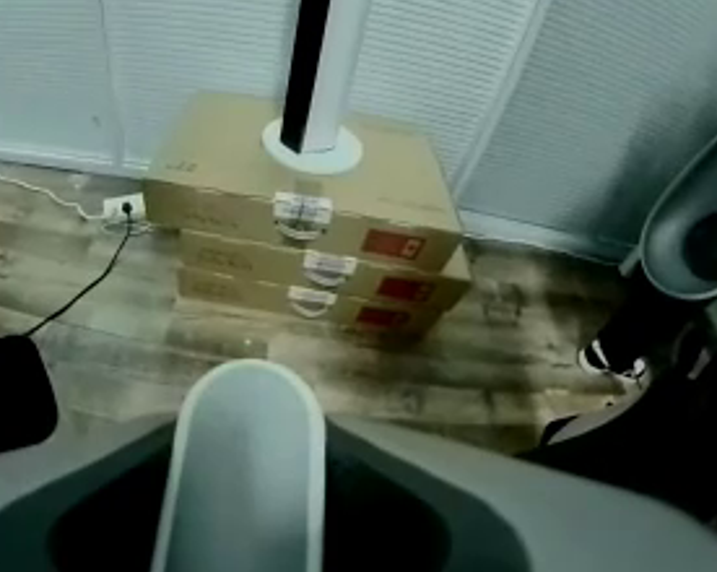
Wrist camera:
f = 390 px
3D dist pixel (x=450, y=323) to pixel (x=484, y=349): 12.7 centimetres.
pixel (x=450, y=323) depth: 124.1 centimetres.
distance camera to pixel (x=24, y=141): 101.4 centimetres.
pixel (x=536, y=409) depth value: 114.3 centimetres.
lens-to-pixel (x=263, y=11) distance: 83.7 centimetres.
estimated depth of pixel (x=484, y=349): 121.9 centimetres.
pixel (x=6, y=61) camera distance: 77.7 centimetres.
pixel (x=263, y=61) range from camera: 94.3 centimetres.
